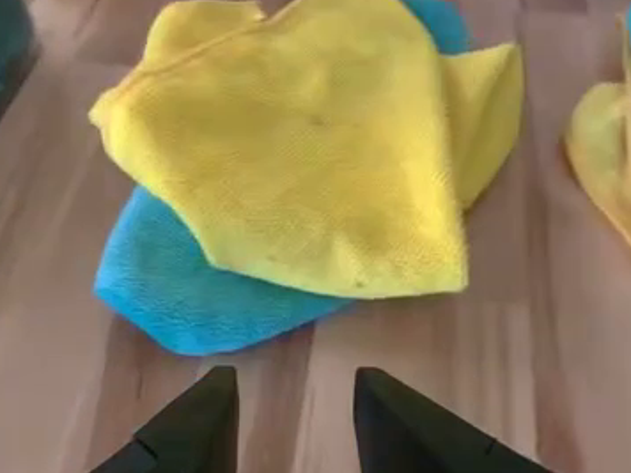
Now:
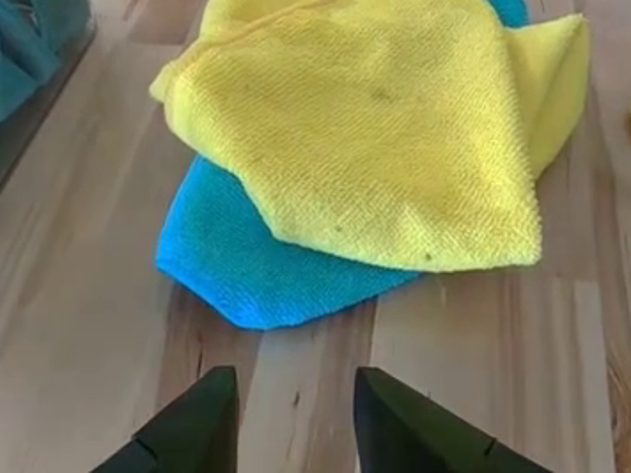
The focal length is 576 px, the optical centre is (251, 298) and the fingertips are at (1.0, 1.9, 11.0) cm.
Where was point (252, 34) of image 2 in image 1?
[192, 61]
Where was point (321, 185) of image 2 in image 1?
[254, 214]
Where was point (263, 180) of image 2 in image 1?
[197, 209]
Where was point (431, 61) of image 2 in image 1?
[368, 88]
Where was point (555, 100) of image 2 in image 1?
[489, 126]
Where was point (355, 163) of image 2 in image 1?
[288, 192]
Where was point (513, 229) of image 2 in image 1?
[441, 257]
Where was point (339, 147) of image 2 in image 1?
[273, 176]
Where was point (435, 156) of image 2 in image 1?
[367, 185]
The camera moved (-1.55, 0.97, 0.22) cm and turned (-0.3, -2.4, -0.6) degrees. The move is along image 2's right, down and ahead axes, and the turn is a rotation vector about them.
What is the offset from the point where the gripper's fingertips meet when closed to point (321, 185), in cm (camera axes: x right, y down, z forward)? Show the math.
Same point in image 1: (254, 214)
Lens distortion: small
With the camera's turn undone = (254, 214) rotated by (0.3, 2.4, 0.6) degrees = (279, 211)
Disparity in x = 279 - 321 = -42 px
Pixels from centre = 279 - 251 = 28 px
Depth = (focal length × move right - pixels from centre × move ahead) / disparity = (576 × (-1.55) - 28 × 0.22) / (-42) = (-892.8 - 6.16) / (-42) = -898.96 / (-42) = 21.4 cm
Right of the camera = (x - centre x) × depth / focal length = (321 - 251) × 21.4 / 576 = 2.6 cm
Down from the camera = (y - centre y) × depth / focal length = (185 - 298) × 21.4 / 576 = -4.2 cm
Offset = (right, down, depth) - fingertips = (2.6, -4.2, 21.4) - (1.0, 1.9, 11.0) = (1.6, -6.1, 10.4) cm
Is that point where the fingertips would close? no
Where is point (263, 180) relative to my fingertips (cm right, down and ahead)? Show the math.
Same point in image 1: (197, 209)
Lens distortion: small
With the camera's turn undone = (197, 209) rotated by (0.3, 2.4, 0.6) degrees = (222, 206)
Disparity in x = 222 - 263 = -41 px
Pixels from centre = 222 - 251 = -29 px
Depth = (focal length × move right - pixels from centre × move ahead) / disparity = (576 × (-1.55) - (-29) × 0.22) / (-41) = (-892.8 - (-6.38)) / (-41) = -886.42 / (-41) = 21.6 cm
Right of the camera = (x - centre x) × depth / focal length = (263 - 251) × 21.6 / 576 = 0.5 cm
Down from the camera = (y - centre y) × depth / focal length = (180 - 298) × 21.6 / 576 = -4.4 cm
Offset = (right, down, depth) - fingertips = (0.5, -4.4, 21.6) - (1.0, 1.9, 11.0) = (-0.5, -6.3, 10.6) cm
Is that point where the fingertips would close? no
